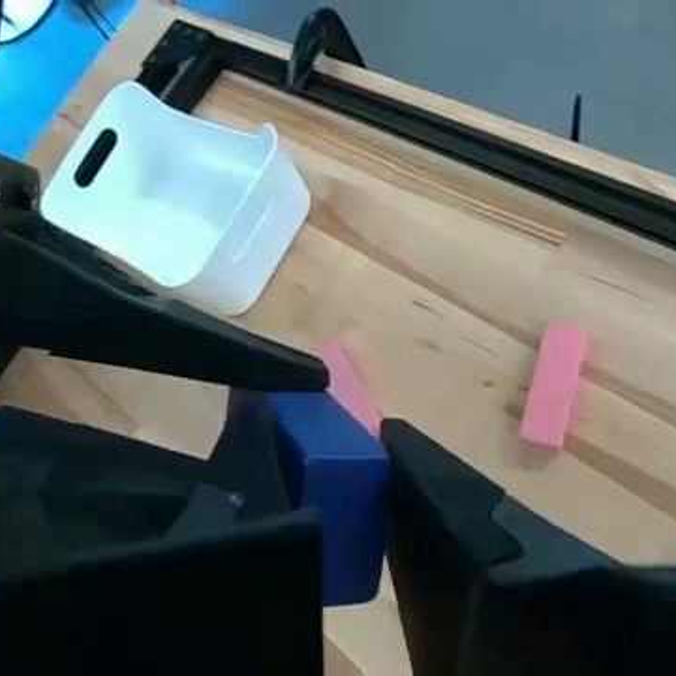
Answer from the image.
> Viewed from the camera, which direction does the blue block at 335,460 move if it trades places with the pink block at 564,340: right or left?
right
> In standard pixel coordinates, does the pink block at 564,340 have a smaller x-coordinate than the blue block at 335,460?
no
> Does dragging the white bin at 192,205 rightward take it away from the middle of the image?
no
